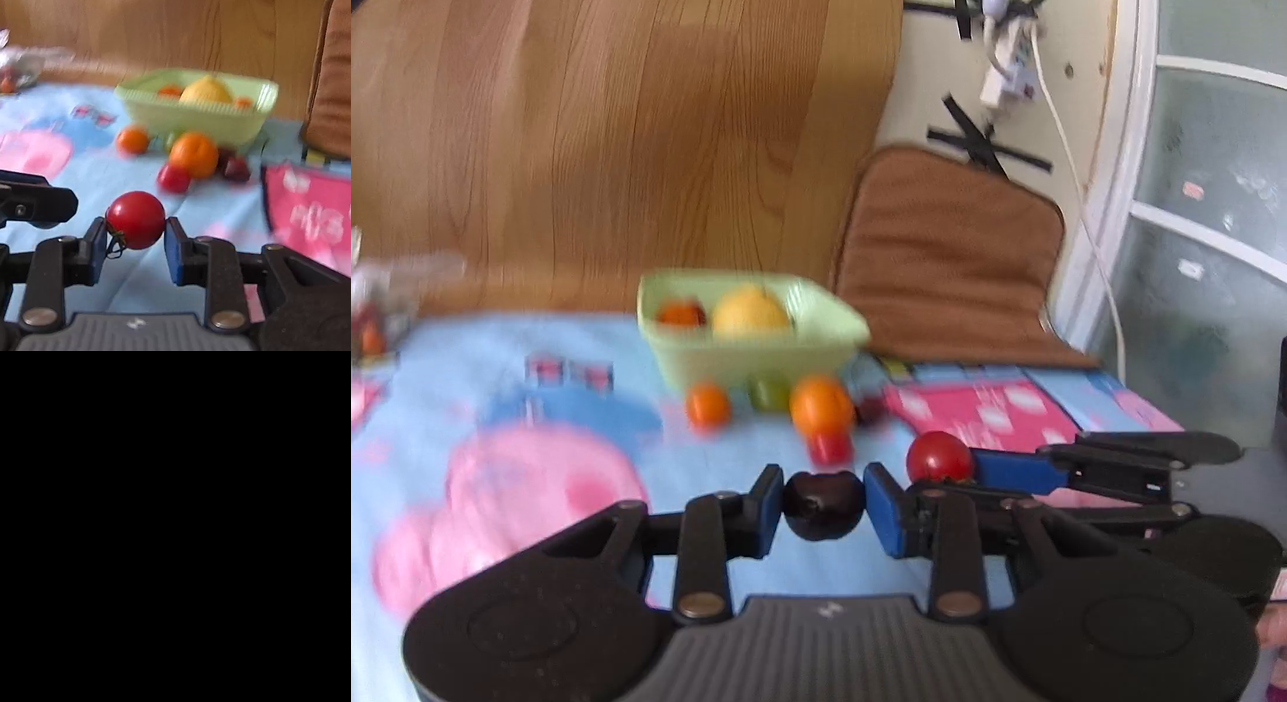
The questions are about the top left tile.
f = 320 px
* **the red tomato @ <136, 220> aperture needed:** 25 mm
